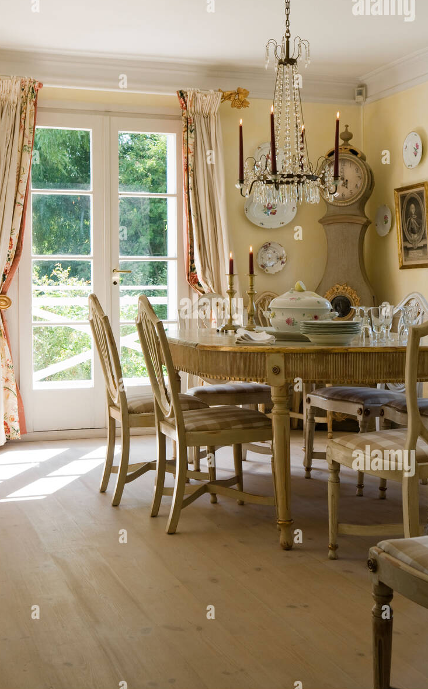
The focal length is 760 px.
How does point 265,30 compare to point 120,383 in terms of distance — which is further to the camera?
point 265,30

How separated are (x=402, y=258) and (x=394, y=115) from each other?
1.09 m

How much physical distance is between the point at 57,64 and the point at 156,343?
2986 millimetres

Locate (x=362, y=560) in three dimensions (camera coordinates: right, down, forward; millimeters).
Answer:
(562, 816, 2882)

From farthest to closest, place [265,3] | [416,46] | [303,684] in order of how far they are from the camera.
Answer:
[416,46]
[265,3]
[303,684]

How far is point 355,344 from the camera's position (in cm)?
309

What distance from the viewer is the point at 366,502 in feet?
12.1

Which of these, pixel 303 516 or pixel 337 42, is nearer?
pixel 303 516

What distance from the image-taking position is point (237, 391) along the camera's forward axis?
3986mm

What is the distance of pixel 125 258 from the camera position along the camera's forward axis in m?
5.62

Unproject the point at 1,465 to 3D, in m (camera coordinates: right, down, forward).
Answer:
(-1.28, 0.73, 4.58)

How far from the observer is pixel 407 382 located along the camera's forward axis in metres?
2.51

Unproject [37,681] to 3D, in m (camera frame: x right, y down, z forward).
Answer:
(-0.45, 0.86, 1.95)

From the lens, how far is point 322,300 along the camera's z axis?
334cm

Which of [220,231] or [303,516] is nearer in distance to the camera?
[303,516]

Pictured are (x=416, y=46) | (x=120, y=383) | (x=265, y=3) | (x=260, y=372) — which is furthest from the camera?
(x=416, y=46)

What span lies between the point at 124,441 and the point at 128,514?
347mm

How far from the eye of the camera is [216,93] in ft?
18.3

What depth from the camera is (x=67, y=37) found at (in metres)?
4.98

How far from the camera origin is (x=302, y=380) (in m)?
2.97

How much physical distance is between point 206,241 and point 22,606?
3629mm

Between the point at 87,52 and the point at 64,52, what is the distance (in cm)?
16

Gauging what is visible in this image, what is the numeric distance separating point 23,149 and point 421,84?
2.83 m
